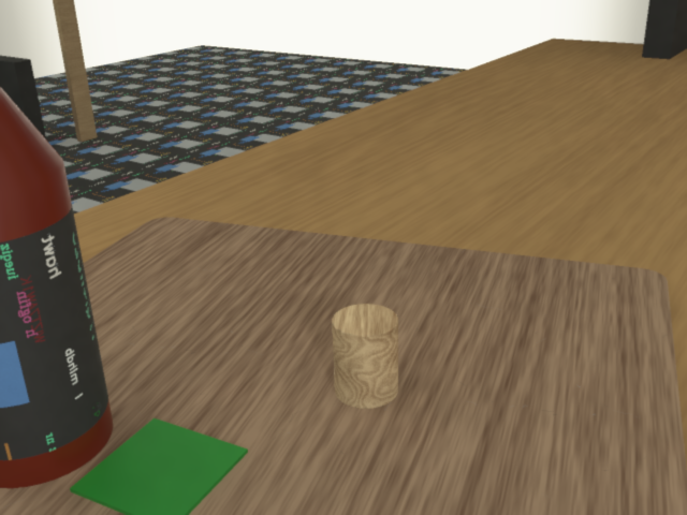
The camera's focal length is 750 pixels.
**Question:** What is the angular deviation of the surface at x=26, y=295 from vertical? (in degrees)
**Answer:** 0 degrees

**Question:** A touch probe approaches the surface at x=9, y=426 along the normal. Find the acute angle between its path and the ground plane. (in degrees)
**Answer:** 0 degrees

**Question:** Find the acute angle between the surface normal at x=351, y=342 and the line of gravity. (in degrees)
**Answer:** 90 degrees

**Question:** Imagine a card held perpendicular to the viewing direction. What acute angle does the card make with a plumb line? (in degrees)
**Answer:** 24 degrees

